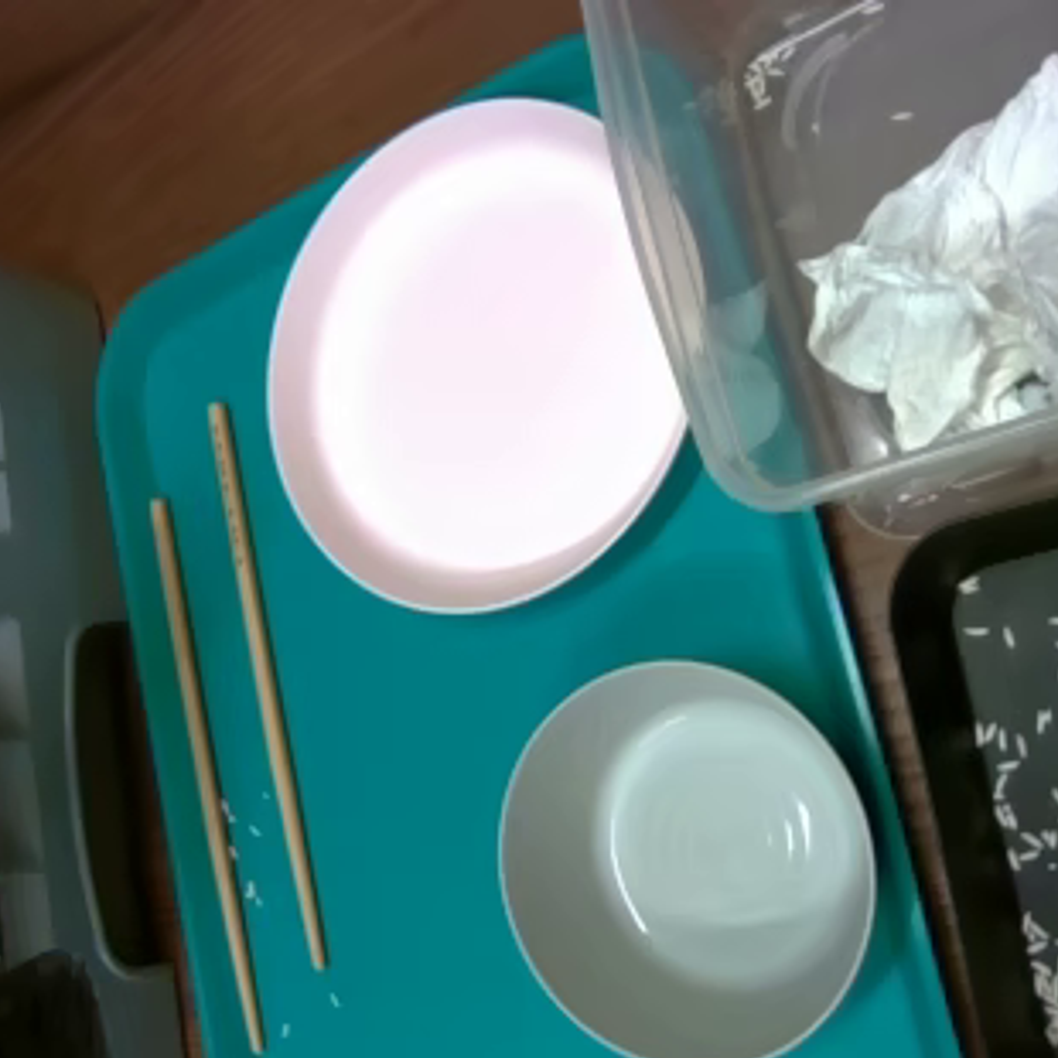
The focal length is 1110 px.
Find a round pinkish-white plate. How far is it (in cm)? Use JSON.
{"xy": [476, 407], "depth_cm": 41.3}
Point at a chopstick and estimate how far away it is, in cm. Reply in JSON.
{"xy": [216, 411], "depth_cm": 47.5}
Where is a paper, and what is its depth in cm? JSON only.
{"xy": [1052, 237], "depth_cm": 28.5}
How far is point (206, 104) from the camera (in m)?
0.497
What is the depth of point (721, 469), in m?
0.261
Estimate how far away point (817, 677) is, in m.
0.350
